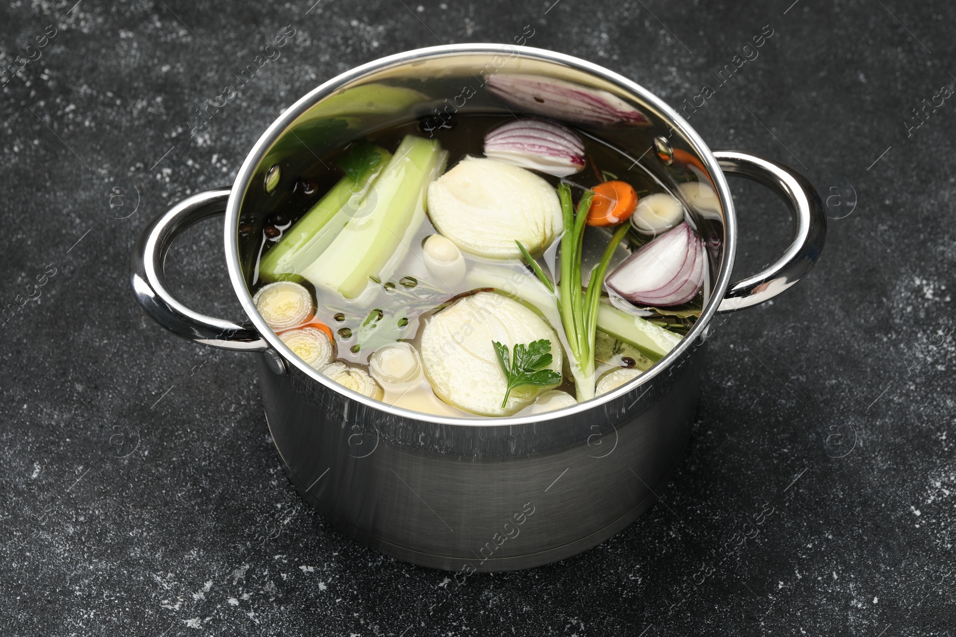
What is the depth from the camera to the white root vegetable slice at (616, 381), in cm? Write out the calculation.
Edge pixels: (595, 395), (642, 371)
Actual size parallel to the image plane ≈ 2.5 cm
Size in pixels = √((642 − 595)² + (395 − 371)²) = 53 px
Focal length ≈ 2030 px
Depth = focal length × actual size ÷ size in pixels = 2030 × 2.5 ÷ 53 = 95.8 cm
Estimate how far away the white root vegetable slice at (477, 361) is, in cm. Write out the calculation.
Edge pixels: (420, 353), (561, 353)
Actual size parallel to the image plane ≈ 6.7 cm
Size in pixels = 561 − 420 = 141 px
Depth = focal length × actual size ÷ size in pixels = 2030 × 6.7 ÷ 141 = 96.5 cm
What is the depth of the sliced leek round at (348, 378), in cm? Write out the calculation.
Edge pixels: (322, 369), (383, 395)
Actual size parallel to the image plane ≈ 3.1 cm
Size in pixels = √((383 − 322)² + (395 − 369)²) = 66 px
Depth = focal length × actual size ÷ size in pixels = 2030 × 3.1 ÷ 66 = 95.3 cm
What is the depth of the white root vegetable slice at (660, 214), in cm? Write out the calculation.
Edge pixels: (631, 216), (683, 215)
Actual size parallel to the image plane ≈ 2.6 cm
Size in pixels = √((683 − 631)² + (216 − 215)²) = 52 px
Depth = focal length × actual size ÷ size in pixels = 2030 × 2.6 ÷ 52 = 101.5 cm
